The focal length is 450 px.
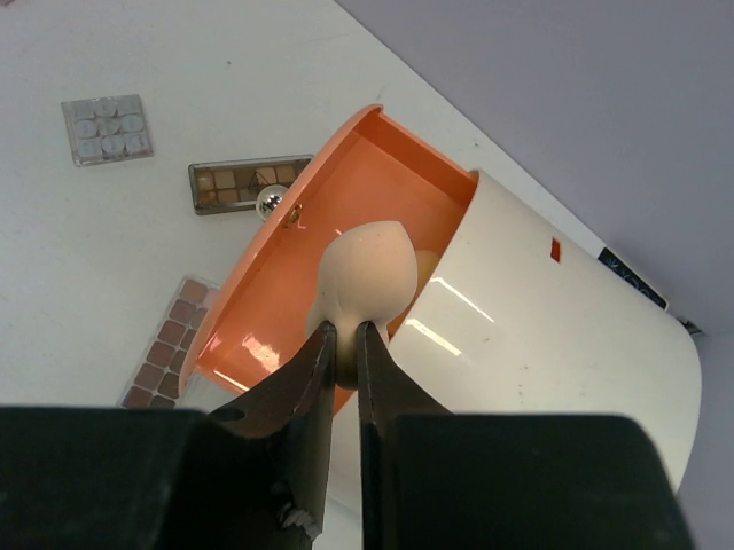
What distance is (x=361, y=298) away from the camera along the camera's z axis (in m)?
0.148

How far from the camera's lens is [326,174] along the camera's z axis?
25.9 cm

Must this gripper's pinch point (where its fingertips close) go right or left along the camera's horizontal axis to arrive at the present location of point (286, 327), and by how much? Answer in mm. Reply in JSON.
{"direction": "left", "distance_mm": 38}

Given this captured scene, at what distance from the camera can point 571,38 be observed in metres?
0.420

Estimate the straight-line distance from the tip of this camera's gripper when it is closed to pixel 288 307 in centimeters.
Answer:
11.0

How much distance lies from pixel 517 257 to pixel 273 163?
12.55 inches

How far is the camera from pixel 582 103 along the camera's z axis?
0.461 meters

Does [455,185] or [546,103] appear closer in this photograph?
[455,185]

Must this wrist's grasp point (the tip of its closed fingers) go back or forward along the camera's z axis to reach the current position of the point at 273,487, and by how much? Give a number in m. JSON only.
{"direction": "back", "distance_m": 0.097}

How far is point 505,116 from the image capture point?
1.740ft

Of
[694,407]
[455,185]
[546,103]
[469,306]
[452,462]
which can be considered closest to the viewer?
[452,462]

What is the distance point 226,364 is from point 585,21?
424 mm

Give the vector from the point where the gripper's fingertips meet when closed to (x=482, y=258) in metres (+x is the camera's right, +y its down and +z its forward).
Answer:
(0.062, -0.028, 0.070)

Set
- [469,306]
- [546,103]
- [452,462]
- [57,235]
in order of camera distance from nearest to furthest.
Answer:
[452,462]
[469,306]
[57,235]
[546,103]

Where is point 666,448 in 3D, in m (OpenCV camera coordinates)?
(0.148, 0.082, 0.219)

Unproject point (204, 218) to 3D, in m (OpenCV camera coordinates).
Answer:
(-0.161, -0.063, 0.444)

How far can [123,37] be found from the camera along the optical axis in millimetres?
472

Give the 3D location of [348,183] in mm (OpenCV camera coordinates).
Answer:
(-13, -63, 291)

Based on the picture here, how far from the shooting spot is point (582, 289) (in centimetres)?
24.0

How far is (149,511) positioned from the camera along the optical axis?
2.9 centimetres

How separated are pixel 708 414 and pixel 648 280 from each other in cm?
17.0

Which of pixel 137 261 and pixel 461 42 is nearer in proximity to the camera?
pixel 137 261

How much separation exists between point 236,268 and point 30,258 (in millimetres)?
306

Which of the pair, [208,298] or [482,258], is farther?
[208,298]

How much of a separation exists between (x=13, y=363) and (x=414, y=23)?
527 millimetres

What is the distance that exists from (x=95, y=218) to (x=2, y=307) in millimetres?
106

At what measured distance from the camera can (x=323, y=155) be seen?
218mm
